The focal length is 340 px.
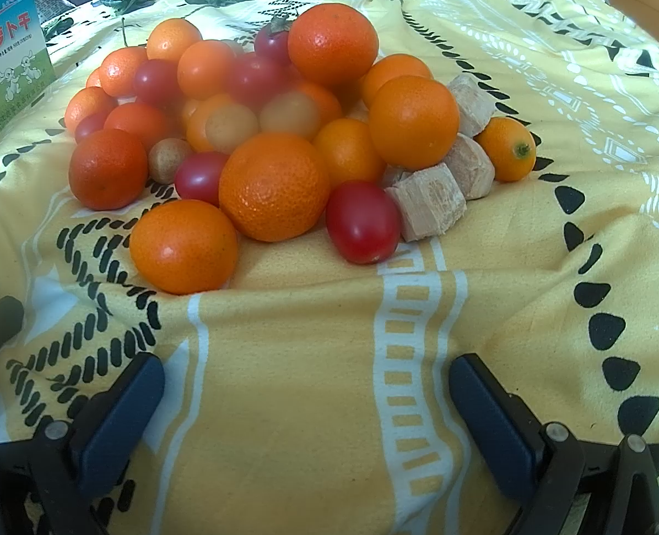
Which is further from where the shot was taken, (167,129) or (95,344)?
(167,129)

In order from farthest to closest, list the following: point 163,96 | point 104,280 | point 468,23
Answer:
1. point 468,23
2. point 163,96
3. point 104,280

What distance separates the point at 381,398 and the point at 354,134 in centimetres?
10.0

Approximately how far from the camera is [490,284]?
109mm

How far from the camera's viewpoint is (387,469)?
0.235 ft

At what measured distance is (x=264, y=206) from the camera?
110 millimetres

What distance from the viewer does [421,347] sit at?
102mm

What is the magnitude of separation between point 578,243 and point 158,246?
17.1cm

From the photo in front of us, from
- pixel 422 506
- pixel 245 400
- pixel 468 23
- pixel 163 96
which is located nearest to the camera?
pixel 422 506

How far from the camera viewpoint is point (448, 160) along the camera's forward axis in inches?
5.01

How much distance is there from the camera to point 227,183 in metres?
0.113

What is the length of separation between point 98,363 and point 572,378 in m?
0.166

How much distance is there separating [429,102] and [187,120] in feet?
0.410

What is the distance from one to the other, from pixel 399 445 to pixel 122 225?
0.446 ft

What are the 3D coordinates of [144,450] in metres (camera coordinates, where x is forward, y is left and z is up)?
(0.071, 0.049, -0.050)

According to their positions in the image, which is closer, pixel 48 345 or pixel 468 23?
pixel 48 345

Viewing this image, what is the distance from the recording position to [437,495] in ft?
0.220

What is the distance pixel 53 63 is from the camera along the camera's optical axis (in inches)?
10.91

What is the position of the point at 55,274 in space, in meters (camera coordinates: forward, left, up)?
(0.109, 0.115, -0.003)

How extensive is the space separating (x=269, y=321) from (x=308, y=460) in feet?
0.142

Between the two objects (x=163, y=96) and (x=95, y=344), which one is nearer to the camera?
(x=95, y=344)

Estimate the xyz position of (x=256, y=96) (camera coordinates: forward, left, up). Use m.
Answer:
(0.131, 0.031, 0.075)

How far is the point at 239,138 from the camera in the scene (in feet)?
0.419
